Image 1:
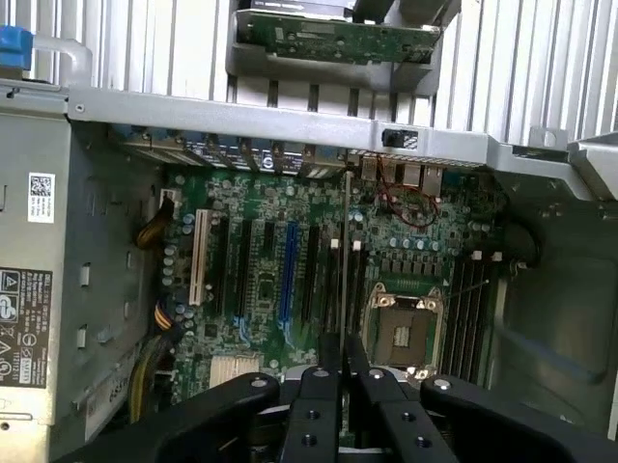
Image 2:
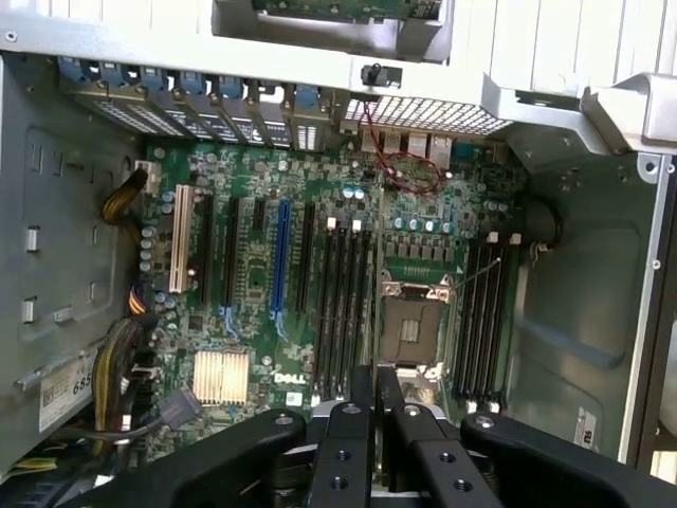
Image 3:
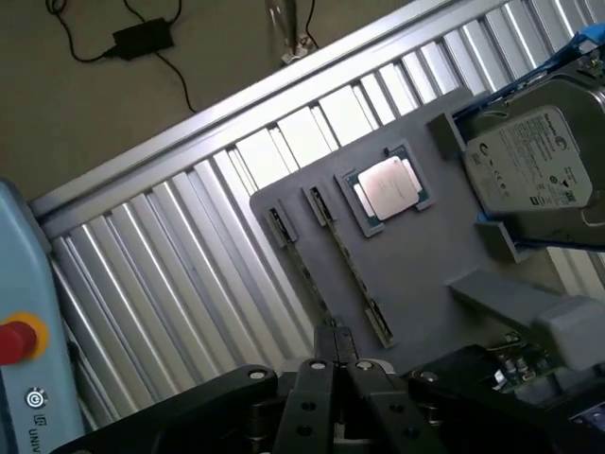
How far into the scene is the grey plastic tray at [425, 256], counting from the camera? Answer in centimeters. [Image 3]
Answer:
I'd estimate 31.3 cm.
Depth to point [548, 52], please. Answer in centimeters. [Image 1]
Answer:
About 38.4 cm from the camera.
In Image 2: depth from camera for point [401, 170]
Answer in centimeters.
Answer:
It's 34.7 cm away.
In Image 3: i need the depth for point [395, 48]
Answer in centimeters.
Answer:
That's 31.3 cm.
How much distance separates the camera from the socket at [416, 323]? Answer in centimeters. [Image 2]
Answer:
Depth: 36.0 cm.
